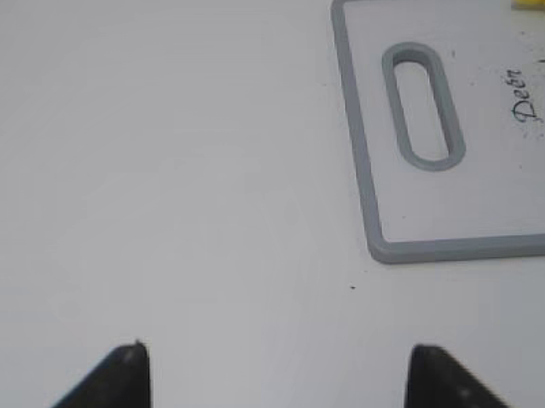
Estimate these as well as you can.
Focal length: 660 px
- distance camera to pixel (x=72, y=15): 510 millimetres.
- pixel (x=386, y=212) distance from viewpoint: 391 millimetres.
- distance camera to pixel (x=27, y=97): 463 millimetres.
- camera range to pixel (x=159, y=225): 399 millimetres.
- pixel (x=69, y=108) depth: 456 millimetres.
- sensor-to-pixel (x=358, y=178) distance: 408 millimetres.
